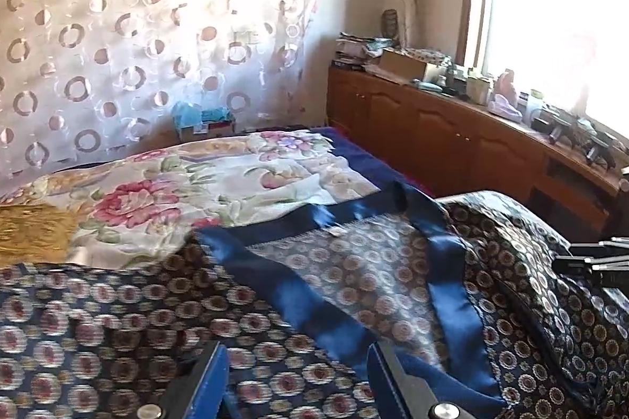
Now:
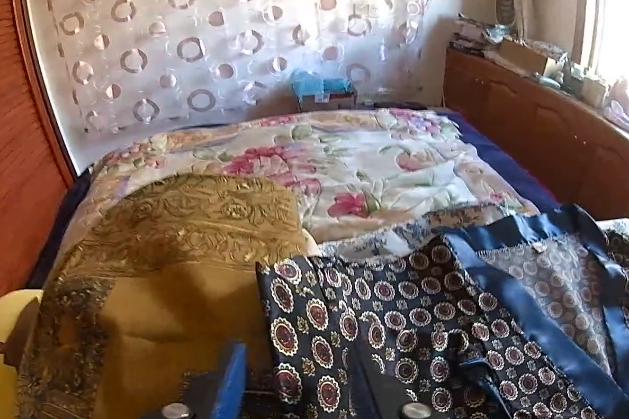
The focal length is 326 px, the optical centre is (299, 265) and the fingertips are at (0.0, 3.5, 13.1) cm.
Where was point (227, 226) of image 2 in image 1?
out of view
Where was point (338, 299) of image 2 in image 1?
[54, 300]
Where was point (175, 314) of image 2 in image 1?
out of view
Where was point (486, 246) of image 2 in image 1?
[264, 238]
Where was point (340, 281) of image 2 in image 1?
[66, 284]
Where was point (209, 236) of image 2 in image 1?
out of view
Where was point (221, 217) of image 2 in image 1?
out of view
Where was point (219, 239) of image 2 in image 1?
out of view
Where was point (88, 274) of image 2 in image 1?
out of view
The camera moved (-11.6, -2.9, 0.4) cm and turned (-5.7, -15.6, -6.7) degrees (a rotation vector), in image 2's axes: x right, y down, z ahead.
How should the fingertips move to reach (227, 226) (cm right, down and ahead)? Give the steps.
Same point in image 1: out of view, so can't triangulate
Estimated depth ≈ 19.9 cm
Right of the camera = (x - centre x) * depth / focal length = (227 - 299) * 19.9 / 326 = -4.4 cm
Down from the camera = (y - centre y) * depth / focal length = (226 - 265) * 19.9 / 326 = -2.4 cm
From the fingertips = (right, down, depth) - fingertips = (-4.4, -2.4, 19.9) - (0.0, 3.5, 13.1) = (-4.4, -5.9, 6.8) cm
Between the fingers? no
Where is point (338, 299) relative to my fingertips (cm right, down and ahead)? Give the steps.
Same point in image 1: (54, 300)
Lens distortion: too large to triangulate
Estimated depth ≈ 16.5 cm
Right of the camera = (x - centre x) * depth / focal length = (338 - 299) * 16.5 / 326 = 2.0 cm
Down from the camera = (y - centre y) * depth / focal length = (299 - 265) * 16.5 / 326 = 1.7 cm
From the fingertips = (right, down, depth) - fingertips = (2.0, 1.7, 16.5) - (0.0, 3.5, 13.1) = (2.0, -1.8, 3.4) cm
Between the fingers? no
